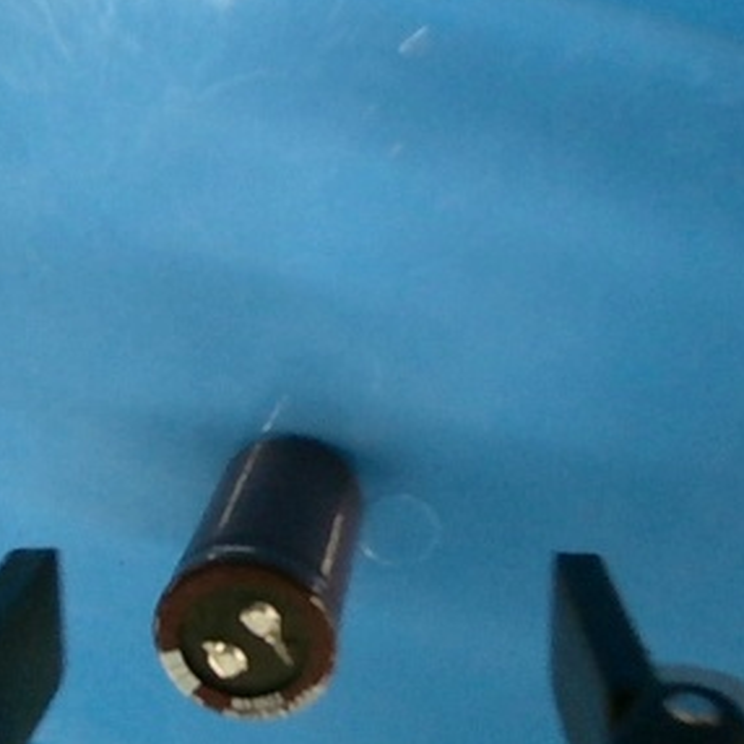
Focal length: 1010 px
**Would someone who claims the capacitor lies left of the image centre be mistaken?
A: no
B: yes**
A

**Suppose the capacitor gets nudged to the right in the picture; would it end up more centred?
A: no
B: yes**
B

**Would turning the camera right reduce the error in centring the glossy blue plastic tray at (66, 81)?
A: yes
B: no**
B

